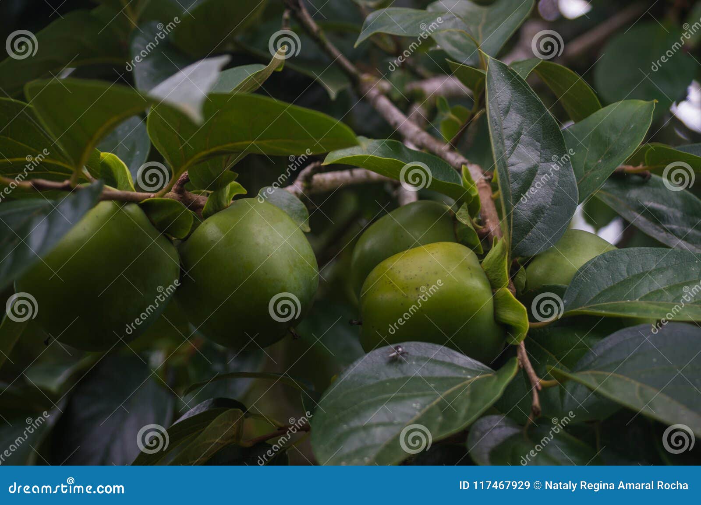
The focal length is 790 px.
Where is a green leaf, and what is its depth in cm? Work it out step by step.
Location: (402, 403)
Opposite edges: (311, 436), (516, 362)
Span in pixels = √((516 - 311)² + (436 - 362)²) = 218 px
Real span ≈ 9.6 cm
Depth = focal length · real span / span in pixels = 790 · 9.6 / 218 = 34.8 cm
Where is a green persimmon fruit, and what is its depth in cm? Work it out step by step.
Location: (104, 278)
Opposite edges: (43, 327), (159, 234)
Span in pixels = √((159 - 43)² + (327 - 234)²) = 149 px
Real span ≈ 6.9 cm
Depth = focal length · real span / span in pixels = 790 · 6.9 / 149 = 36.6 cm
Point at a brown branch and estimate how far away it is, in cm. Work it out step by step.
Location: (531, 379)
Opposite edges: (522, 341), (538, 417)
Span in pixels = √((538 - 522)² + (417 - 341)²) = 78 px
Real span ≈ 3.6 cm
Depth = focal length · real span / span in pixels = 790 · 3.6 / 78 = 36.5 cm
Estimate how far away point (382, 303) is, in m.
0.391
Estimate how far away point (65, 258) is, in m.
0.355
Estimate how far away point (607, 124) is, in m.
0.446
